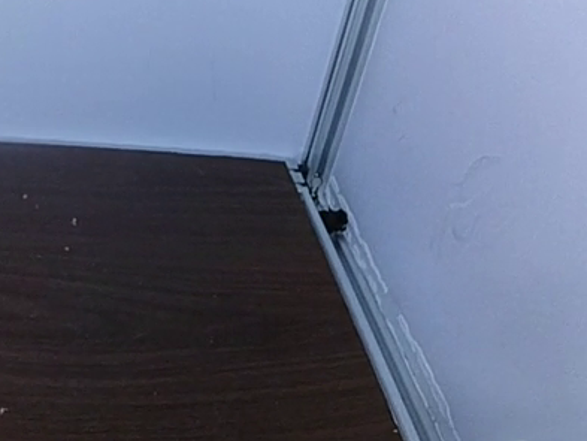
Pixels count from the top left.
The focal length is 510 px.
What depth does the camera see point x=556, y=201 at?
279mm

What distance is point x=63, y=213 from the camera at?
404mm

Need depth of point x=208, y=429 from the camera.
282mm

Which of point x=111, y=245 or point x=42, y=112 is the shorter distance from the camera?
point x=111, y=245

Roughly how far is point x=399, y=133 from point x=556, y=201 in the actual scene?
207mm

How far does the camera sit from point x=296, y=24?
512mm

